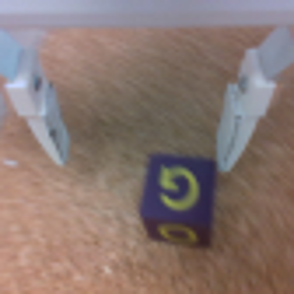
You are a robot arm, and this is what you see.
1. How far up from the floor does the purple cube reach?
3.7 cm
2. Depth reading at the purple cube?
17.2 cm
